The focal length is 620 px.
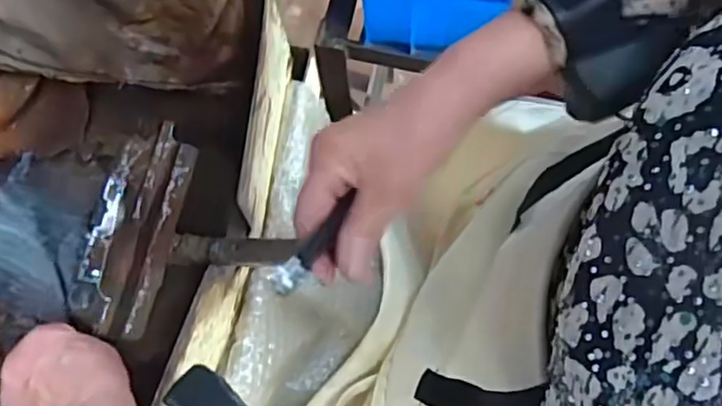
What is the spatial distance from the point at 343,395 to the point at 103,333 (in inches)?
9.09

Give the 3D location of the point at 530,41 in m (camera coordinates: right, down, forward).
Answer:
(0.092, -0.087, 0.333)

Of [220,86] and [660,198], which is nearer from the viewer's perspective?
[660,198]

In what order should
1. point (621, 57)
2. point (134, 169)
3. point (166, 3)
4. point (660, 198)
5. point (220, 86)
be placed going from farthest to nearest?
point (220, 86), point (166, 3), point (134, 169), point (621, 57), point (660, 198)

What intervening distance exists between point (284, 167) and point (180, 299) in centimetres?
15.0

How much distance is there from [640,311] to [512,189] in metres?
0.328

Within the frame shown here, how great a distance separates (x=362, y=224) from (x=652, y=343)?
0.177 m

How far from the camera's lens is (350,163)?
33.7 centimetres

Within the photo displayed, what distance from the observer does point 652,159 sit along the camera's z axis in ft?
0.761

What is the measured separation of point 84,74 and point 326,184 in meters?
0.343

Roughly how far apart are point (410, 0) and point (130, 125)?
13.19 inches

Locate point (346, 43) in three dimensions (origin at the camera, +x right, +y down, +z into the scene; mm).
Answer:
(-17, -187, 726)

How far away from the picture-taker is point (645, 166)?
0.763 ft

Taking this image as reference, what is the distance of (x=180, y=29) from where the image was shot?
60.0 centimetres

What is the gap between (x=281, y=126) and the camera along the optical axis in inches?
22.90

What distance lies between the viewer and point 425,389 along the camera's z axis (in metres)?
0.397

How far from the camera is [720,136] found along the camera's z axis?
0.219 meters

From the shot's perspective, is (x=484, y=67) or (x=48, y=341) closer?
(x=484, y=67)

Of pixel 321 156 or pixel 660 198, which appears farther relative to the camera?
pixel 321 156

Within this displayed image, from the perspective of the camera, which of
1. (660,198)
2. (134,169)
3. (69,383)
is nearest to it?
(660,198)

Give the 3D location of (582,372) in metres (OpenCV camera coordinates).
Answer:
(0.077, 0.058, 0.216)

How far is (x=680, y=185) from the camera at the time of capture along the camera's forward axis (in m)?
0.222

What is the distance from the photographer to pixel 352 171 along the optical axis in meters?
0.339
